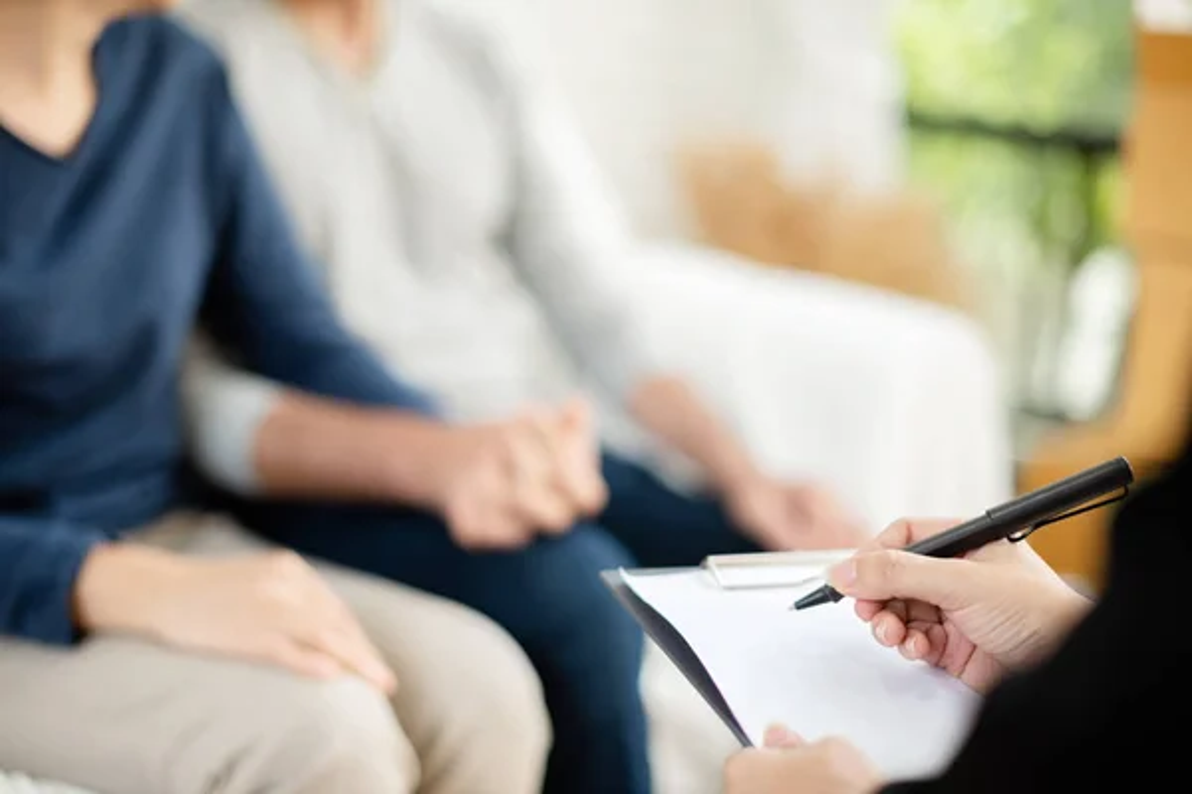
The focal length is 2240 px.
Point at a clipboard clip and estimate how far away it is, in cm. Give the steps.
Location: (769, 568)
Edge pixels: (700, 566), (853, 552)
Size in pixels = √((853 - 700)² + (566 - 552)²) = 154 px
Real size ≈ 8.0 cm
Distance from the camera = focal length × real size / size in pixels = 2240 × 8.0 / 154 = 116.4 cm
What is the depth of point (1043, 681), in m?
0.833
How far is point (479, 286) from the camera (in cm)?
165.7
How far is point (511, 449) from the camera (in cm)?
135.4
